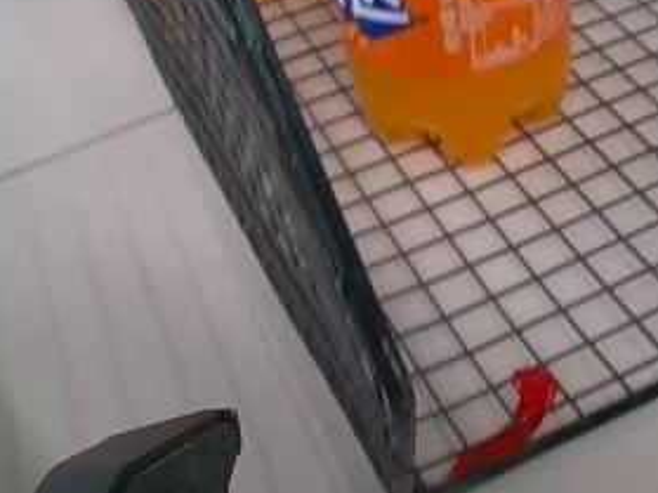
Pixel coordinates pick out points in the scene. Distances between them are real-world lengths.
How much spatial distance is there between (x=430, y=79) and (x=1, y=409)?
132 millimetres

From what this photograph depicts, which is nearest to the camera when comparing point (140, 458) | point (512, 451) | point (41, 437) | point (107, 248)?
point (140, 458)

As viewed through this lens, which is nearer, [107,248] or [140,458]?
[140,458]

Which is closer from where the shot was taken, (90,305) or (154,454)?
(154,454)

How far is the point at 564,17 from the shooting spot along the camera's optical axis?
9.52 inches

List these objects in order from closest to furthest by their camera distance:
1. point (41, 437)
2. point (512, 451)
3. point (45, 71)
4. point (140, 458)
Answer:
point (140, 458) < point (512, 451) < point (41, 437) < point (45, 71)

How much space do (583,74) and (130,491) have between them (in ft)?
0.763

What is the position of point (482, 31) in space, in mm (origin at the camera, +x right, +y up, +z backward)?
(37, 51, -226)

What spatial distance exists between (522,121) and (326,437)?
4.23 inches

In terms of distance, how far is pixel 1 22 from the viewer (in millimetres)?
356

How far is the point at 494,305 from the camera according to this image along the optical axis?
0.741 feet

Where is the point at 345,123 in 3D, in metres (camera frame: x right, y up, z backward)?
(0.006, 0.036, -0.284)

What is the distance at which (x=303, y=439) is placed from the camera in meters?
0.209

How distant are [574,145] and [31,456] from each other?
0.529 ft

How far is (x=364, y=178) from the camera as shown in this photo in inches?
10.52

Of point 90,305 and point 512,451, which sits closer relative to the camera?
point 512,451

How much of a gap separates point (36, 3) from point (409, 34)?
0.182 meters

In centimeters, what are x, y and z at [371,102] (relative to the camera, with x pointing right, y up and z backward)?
(1.2, 3.9, -25.9)

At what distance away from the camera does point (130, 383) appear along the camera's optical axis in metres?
0.231

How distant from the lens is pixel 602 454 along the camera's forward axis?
0.624ft

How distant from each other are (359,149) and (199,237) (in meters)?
0.052

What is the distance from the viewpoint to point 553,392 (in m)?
0.203

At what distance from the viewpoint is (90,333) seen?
24.5 centimetres
